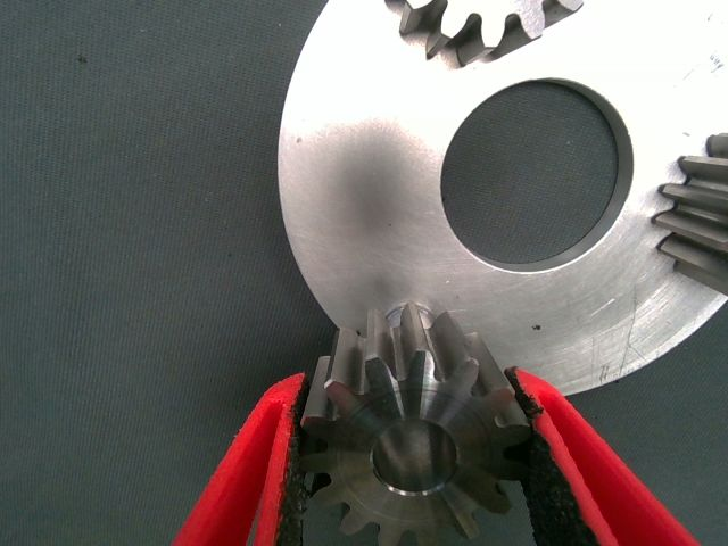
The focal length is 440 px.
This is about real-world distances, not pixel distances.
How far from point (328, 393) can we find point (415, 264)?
51mm

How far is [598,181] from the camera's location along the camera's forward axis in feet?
0.38

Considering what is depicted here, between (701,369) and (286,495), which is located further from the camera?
(701,369)

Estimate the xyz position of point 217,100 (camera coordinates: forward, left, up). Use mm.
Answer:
(111, 38, 46)

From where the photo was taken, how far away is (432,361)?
0.251ft

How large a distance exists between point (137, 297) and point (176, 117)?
0.173 feet

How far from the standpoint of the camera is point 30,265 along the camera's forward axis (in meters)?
0.12

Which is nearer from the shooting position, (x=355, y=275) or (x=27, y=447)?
(x=355, y=275)

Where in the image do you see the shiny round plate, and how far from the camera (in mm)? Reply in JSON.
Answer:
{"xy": [364, 216], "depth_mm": 114}

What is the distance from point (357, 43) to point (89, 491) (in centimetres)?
16.6

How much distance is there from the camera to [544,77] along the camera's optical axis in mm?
102

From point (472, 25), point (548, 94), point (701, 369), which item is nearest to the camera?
point (472, 25)

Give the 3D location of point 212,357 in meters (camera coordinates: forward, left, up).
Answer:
(0.134, 0.047, -0.023)

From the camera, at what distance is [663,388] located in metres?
0.14

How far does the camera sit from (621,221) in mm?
112

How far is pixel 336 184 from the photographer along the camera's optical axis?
0.11 meters

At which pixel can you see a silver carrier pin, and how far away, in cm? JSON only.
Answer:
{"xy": [408, 312], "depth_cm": 9.5}

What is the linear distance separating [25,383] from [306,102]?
0.12 metres

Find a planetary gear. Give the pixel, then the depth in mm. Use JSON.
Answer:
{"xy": [408, 449], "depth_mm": 80}

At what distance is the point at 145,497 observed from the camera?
151mm
